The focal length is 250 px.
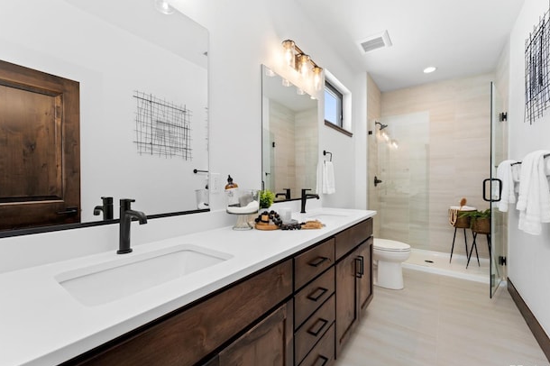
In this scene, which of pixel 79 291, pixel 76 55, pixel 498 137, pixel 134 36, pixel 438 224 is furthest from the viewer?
pixel 438 224

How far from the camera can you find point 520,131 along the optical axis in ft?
7.02

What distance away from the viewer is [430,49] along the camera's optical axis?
2.70 m

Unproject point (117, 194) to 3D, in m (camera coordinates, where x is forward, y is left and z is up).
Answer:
(0.97, 0.60, -0.04)

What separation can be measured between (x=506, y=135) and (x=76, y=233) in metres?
3.64

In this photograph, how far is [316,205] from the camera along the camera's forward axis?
2358mm

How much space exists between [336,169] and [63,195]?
2.39 meters

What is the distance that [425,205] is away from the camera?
357 cm

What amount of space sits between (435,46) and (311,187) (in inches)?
82.1

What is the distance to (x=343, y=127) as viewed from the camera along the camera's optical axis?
308 cm

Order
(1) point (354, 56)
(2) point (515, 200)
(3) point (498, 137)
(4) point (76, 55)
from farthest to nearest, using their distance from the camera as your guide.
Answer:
(1) point (354, 56), (3) point (498, 137), (2) point (515, 200), (4) point (76, 55)

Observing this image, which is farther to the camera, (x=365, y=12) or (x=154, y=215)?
(x=365, y=12)

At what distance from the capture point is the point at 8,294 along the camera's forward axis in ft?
1.94

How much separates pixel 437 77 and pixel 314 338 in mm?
3772

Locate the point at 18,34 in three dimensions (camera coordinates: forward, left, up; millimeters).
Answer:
(781, 783, 454)

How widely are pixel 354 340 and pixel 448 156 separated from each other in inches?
116

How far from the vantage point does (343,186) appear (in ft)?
9.70

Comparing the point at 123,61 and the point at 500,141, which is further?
the point at 500,141

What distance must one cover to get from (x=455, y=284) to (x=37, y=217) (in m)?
3.41

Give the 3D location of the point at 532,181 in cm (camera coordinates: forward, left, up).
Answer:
(147, -156, 1)

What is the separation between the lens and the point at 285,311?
93cm

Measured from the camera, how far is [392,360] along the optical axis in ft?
4.96

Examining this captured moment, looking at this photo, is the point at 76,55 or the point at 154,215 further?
the point at 154,215
